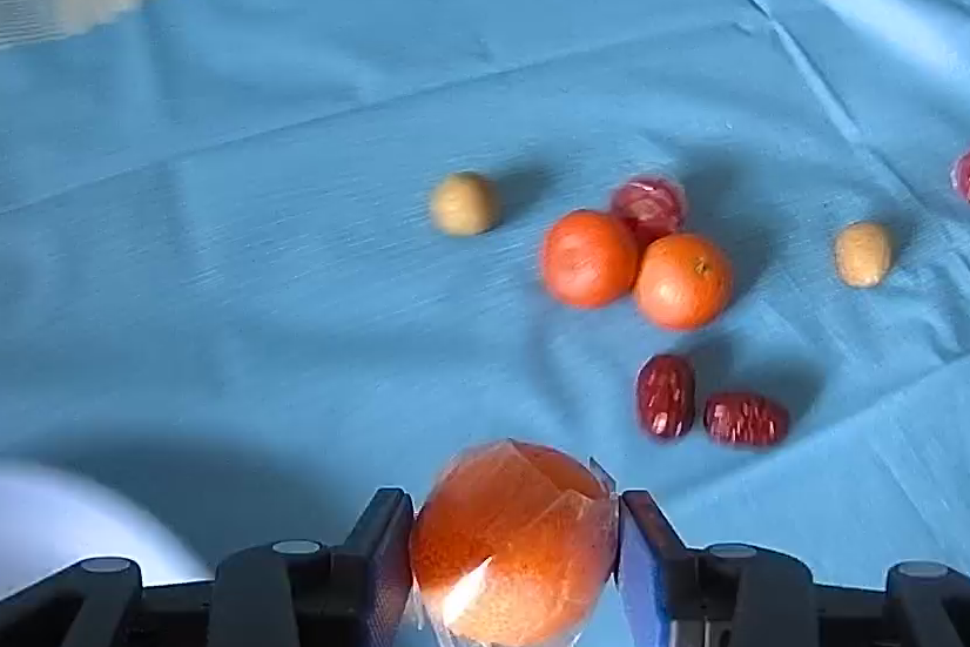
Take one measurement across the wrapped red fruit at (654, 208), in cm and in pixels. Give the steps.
Physical size ≈ 2.8 cm
Edges: (627, 181), (677, 231)
Size in pixels = sqrt((677 - 627)^2 + (231 - 181)^2) = 71 px
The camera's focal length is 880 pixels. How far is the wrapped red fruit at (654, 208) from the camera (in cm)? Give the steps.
Depth = focal length * physical size / size in pixels = 880 * 2.8 / 71 = 34.7 cm
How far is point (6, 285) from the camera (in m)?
0.313
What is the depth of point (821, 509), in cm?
29.7
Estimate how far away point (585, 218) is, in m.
0.324
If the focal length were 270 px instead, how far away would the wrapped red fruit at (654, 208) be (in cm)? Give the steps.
Depth = focal length * physical size / size in pixels = 270 * 2.8 / 71 = 10.6 cm
